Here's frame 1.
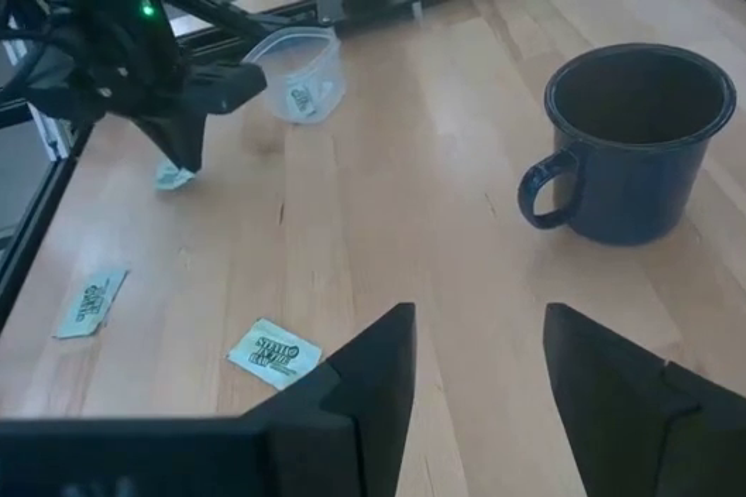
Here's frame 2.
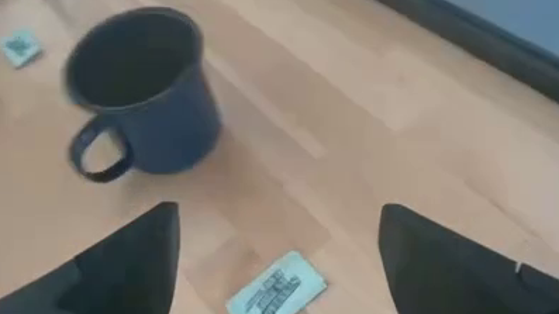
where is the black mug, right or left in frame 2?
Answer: left
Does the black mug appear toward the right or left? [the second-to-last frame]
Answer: right
